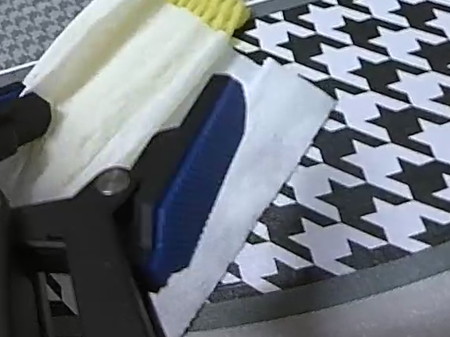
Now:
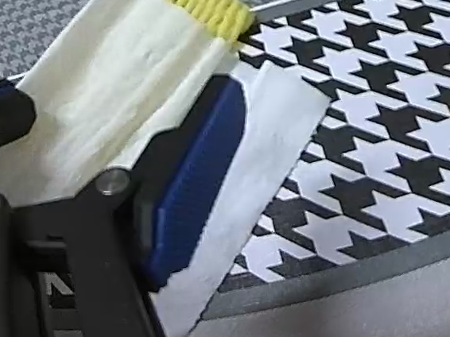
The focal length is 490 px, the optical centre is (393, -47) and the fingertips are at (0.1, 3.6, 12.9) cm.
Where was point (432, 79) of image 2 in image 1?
[435, 78]
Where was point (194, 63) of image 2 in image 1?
[190, 60]
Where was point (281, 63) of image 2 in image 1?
[279, 61]
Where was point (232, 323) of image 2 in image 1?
[225, 334]
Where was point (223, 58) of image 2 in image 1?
[220, 55]
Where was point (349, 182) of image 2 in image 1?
[348, 188]
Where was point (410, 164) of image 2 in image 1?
[412, 169]
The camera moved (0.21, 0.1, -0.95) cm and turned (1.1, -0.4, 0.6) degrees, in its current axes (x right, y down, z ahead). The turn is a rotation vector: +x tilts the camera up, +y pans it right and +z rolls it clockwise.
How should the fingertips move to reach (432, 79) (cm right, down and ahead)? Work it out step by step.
Match in image 1: (435, 78)
Lens distortion: small
Corrected for the turn = (435, 78) rotated by (-1.1, 0.4, -0.6) degrees = (440, 88)
Parallax in y = 88 - 79 = 9 px, too small to triangulate
Depth ≈ 18.7 cm
Right of the camera = (x - centre x) × depth / focal length = (432 - 393) × 18.7 / 490 = 1.5 cm
Down from the camera = (y - centre y) × depth / focal length = (79 - (-47)) × 18.7 / 490 = 4.8 cm
From the fingertips = (right, down, depth) - fingertips = (1.5, 4.8, 18.7) - (0.1, 3.6, 12.9) = (1.4, 1.2, 5.8) cm
Between the fingers? no
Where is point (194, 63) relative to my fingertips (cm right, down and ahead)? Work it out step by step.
Match in image 1: (190, 60)
Lens distortion: too large to triangulate
Depth ≈ 18.4 cm
Right of the camera ≈ -8.1 cm
Down from the camera ≈ 4.5 cm
From the fingertips = (right, down, depth) - fingertips = (-8.1, 4.5, 18.4) - (0.1, 3.6, 12.9) = (-8.2, 0.9, 5.5) cm
Between the fingers? no
